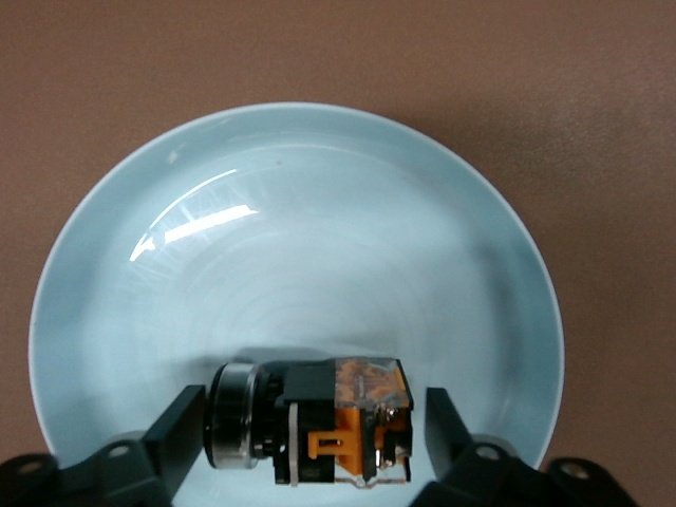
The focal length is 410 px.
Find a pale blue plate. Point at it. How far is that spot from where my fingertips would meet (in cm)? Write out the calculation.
Where the fingertips would meet: at (315, 412), depth ≈ 16.4 cm
Pale blue plate: at (268, 231), depth ≈ 14.8 cm
Forward = object depth - fingertip depth = 14.8 - 16.4 = -1.6 cm
Right of the fingertips ≈ -1.6 cm
Down from the fingertips ≈ -7.2 cm
Straight-line distance = √(forward² + right² + down²) = √((-1.6)² + (-1.6)² + (-7.2)²) = 7.5 cm
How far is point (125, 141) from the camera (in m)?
0.15
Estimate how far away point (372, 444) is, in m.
0.13
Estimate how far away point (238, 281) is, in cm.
15.1
